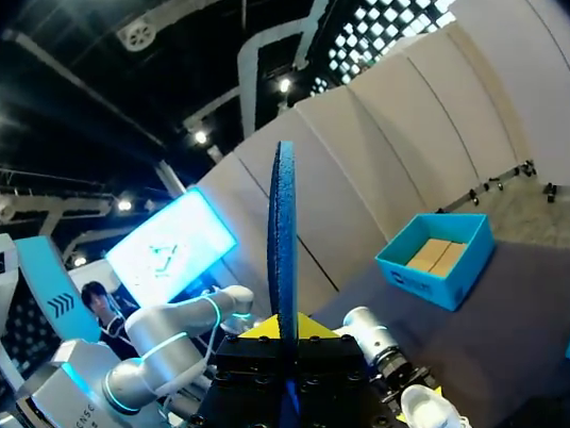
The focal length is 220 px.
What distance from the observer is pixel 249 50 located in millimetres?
3782

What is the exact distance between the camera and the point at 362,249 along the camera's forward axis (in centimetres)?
201.2

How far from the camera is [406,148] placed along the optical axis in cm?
212.2

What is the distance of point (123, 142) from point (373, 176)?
4788mm

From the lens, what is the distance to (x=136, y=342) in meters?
0.32

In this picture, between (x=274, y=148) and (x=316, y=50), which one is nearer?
(x=274, y=148)

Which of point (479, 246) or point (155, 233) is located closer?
point (479, 246)

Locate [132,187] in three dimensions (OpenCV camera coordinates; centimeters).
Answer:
(-367.4, -70.3, 448.0)

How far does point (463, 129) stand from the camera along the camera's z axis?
5.703ft

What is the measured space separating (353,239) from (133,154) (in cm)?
494.0

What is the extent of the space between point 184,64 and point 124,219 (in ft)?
12.58

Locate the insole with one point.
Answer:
(284,248)

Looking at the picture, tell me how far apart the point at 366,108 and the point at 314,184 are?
1099 millimetres

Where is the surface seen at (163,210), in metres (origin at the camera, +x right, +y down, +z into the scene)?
(-1.045, -0.049, 1.725)

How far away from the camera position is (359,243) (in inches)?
78.93

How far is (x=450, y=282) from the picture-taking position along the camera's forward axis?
1.521ft

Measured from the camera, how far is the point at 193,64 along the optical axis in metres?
3.44
